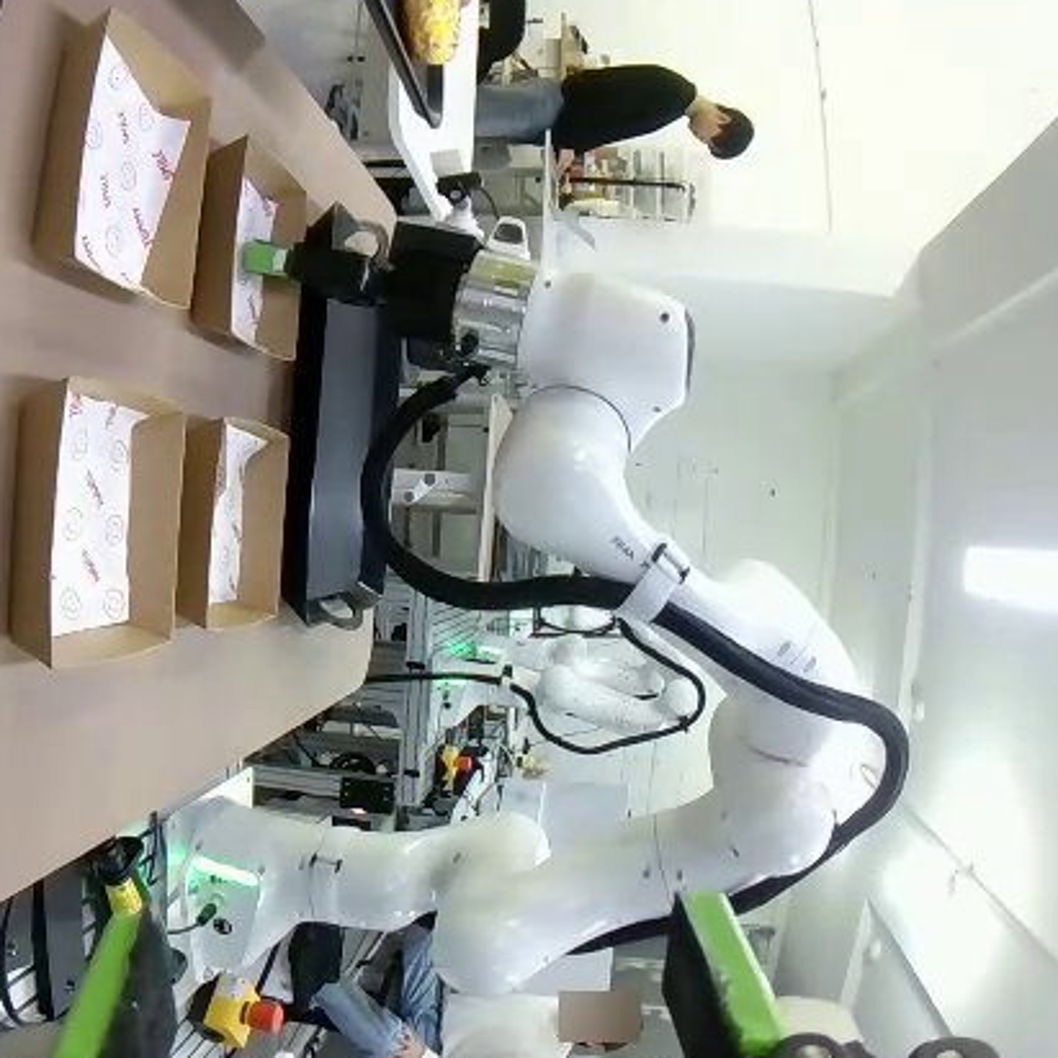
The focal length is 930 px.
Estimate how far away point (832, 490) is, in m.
4.667
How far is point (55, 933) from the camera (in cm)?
73.2
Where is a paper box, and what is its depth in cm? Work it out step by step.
Pixel: (245, 570)
Endpoints: (226, 625), (238, 420)
Size in pixels = √((238 − 226)² + (625 − 420)²) = 205 px
True size ≈ 15.4 cm
Depth = focal length × true size ÷ size in pixels = 930 × 15.4 ÷ 205 = 69.9 cm
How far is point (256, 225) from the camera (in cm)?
68.0
